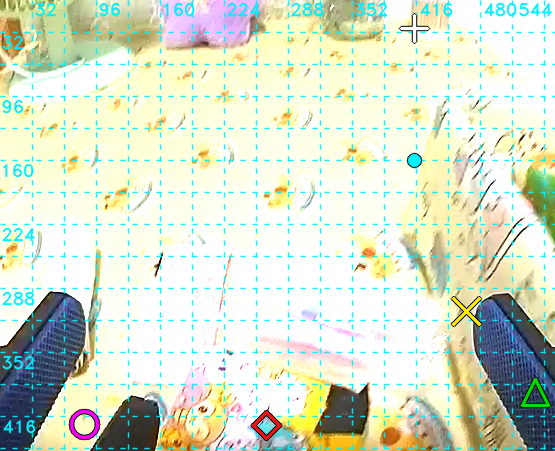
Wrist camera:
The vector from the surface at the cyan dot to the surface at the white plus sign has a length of 0.33 m.
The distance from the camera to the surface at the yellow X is 0.18 m.
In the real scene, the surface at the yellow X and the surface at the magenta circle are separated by 0.18 m, point to point.
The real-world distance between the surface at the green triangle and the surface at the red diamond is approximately 0.11 m.
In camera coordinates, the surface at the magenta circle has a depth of 0.19 m.
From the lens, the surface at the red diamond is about 0.17 m away.
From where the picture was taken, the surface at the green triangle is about 0.08 m away.
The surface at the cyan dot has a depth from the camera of 0.35 m.
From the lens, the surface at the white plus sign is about 0.59 m away.
